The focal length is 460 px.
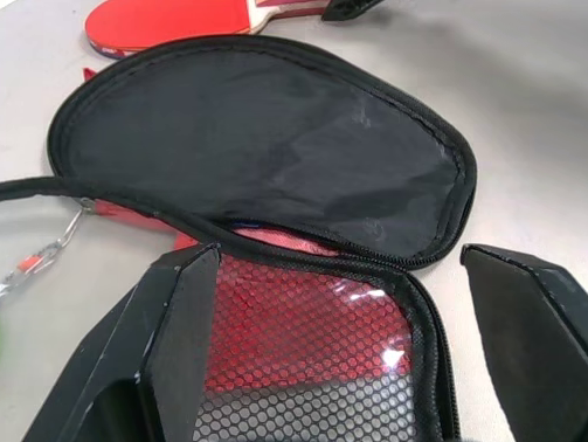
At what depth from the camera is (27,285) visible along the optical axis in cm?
22.5

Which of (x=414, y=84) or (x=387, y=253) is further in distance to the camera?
(x=414, y=84)

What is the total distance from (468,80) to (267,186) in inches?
7.26

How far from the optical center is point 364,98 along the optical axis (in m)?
0.30

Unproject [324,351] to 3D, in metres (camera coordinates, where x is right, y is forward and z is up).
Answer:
(0.012, 0.180, -0.051)

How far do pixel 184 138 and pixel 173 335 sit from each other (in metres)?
0.23

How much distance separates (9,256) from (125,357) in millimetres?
215

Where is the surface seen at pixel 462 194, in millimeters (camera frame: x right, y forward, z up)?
(88, 237, 14)

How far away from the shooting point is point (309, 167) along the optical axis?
0.842ft

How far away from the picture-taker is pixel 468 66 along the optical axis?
344 mm

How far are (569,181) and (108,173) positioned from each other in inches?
10.25

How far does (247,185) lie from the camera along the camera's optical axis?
0.25 metres

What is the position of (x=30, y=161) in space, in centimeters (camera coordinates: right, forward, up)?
(-17.1, 30.1, 3.9)

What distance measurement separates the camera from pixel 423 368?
0.17 meters

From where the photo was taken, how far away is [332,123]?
11.21 inches

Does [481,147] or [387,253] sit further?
[481,147]

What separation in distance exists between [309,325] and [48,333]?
0.384ft

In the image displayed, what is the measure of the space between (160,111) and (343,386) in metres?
0.22

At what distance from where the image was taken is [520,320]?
7.8cm

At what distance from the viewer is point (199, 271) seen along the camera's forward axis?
0.290 feet

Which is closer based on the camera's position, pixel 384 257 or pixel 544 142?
pixel 384 257
